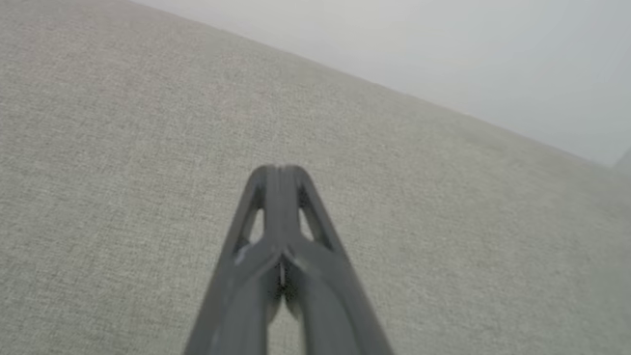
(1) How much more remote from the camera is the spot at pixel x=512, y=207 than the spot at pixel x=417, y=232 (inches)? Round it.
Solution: 3 inches
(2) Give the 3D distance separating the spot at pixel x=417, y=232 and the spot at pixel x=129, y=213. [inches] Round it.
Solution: 7 inches
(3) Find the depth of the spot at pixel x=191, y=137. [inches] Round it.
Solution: 13 inches
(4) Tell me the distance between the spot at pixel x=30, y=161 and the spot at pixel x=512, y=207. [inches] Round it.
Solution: 14 inches
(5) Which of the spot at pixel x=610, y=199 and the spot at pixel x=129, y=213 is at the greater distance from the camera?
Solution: the spot at pixel x=610, y=199
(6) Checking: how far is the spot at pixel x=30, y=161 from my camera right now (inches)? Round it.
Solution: 10 inches
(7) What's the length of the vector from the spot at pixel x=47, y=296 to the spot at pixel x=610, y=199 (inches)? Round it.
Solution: 20 inches
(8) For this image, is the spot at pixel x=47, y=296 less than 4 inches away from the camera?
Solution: no
